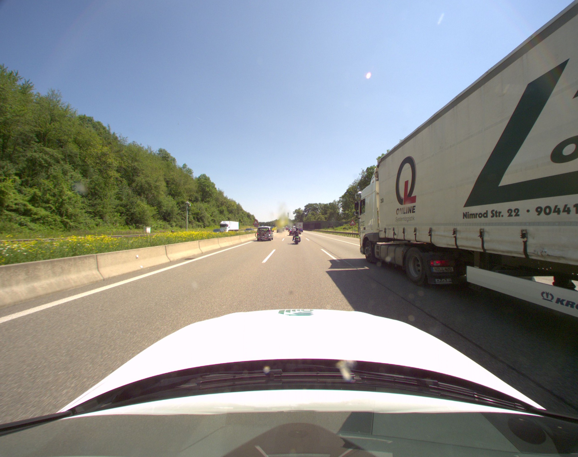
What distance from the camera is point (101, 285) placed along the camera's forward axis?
6134 millimetres

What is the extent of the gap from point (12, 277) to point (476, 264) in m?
9.98

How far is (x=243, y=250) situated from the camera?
15.3 m

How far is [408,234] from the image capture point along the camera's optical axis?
5.99m

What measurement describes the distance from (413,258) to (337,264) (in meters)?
3.74

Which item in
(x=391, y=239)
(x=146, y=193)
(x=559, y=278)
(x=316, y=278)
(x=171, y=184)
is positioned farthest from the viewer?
(x=171, y=184)

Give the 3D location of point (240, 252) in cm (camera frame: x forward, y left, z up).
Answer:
(1425, 349, -164)

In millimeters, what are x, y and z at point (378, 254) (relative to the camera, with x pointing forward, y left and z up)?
(8403, -3314, -1036)

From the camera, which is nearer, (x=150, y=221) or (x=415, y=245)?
(x=415, y=245)

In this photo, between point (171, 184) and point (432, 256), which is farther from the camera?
point (171, 184)

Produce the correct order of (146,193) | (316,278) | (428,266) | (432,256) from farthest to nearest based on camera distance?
(146,193) → (316,278) → (428,266) → (432,256)

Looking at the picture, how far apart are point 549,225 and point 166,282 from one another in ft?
26.0

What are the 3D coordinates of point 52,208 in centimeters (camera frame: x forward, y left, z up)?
(2985, 3320, 252)

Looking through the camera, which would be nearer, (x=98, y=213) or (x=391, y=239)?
(x=391, y=239)

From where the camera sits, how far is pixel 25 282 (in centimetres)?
478

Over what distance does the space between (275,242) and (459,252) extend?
1990cm

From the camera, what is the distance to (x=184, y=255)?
11.6 metres

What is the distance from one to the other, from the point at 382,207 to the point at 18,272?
9895 millimetres

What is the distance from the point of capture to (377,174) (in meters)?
8.55

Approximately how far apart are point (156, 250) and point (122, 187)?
169 ft

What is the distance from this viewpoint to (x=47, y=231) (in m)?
28.0

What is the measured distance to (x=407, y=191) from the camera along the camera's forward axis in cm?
607

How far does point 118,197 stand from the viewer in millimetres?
47208
